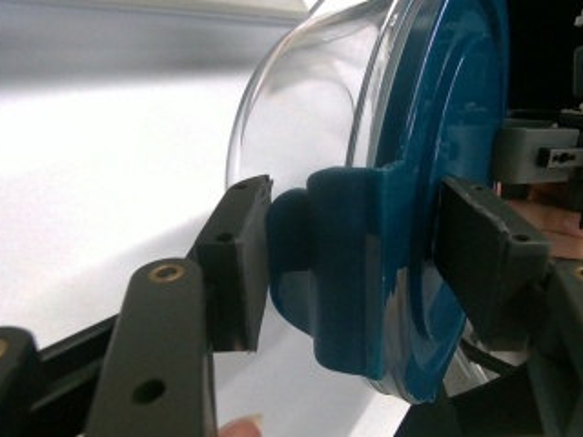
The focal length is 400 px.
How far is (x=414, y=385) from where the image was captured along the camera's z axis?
0.12m

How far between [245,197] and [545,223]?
209 millimetres

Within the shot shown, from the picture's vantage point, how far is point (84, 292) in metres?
0.17

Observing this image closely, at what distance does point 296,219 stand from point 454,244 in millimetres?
42

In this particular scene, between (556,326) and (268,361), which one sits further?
(268,361)

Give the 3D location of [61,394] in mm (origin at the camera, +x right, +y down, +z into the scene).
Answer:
(-36, 28, 66)

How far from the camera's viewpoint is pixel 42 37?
0.20 metres

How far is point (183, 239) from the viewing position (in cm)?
20.1

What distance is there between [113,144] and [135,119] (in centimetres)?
2.1

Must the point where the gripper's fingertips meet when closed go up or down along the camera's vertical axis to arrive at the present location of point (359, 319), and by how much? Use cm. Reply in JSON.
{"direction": "down", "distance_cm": 3.0}

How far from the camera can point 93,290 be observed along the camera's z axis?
0.553ft

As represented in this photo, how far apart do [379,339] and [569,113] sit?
21.0 centimetres

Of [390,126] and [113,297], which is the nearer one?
[390,126]

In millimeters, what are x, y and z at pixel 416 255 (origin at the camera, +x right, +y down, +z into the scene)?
(35, 10, 107)

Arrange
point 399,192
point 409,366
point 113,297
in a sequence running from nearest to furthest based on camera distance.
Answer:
1. point 399,192
2. point 409,366
3. point 113,297

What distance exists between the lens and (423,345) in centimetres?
12.6

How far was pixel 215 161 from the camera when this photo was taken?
23.4 centimetres

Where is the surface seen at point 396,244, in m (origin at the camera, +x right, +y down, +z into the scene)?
(0.026, 0.007, 0.096)

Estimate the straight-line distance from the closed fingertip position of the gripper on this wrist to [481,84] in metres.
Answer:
0.09

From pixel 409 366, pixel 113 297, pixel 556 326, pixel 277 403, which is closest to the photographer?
pixel 556 326

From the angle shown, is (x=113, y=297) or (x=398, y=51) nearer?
(x=398, y=51)

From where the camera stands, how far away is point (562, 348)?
65mm

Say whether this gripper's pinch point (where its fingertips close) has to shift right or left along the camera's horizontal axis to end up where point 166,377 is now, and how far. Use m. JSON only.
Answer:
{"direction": "left", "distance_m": 0.032}

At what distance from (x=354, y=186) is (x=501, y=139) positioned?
0.354 ft

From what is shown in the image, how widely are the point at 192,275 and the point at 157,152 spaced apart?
152 millimetres

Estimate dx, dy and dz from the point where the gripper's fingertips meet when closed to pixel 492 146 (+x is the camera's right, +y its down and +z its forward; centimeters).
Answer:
(7.5, -2.8, 6.2)

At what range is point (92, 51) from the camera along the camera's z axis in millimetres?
213
